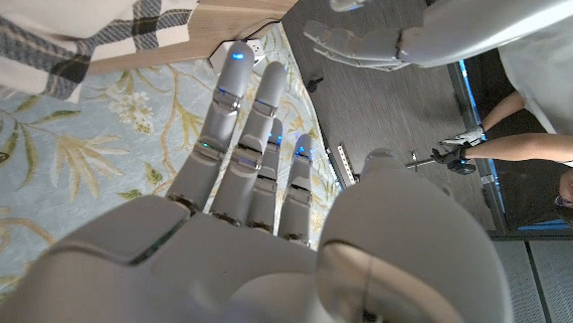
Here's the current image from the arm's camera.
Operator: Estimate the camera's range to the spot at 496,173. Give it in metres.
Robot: 1.475 m
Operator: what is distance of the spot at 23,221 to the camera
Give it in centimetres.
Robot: 29.6 cm
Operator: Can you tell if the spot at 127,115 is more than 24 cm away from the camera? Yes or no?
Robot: yes
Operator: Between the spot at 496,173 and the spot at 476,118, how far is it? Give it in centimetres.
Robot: 37.8 cm
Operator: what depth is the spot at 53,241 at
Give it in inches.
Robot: 12.2 in
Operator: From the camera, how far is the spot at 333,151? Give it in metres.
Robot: 2.026 m
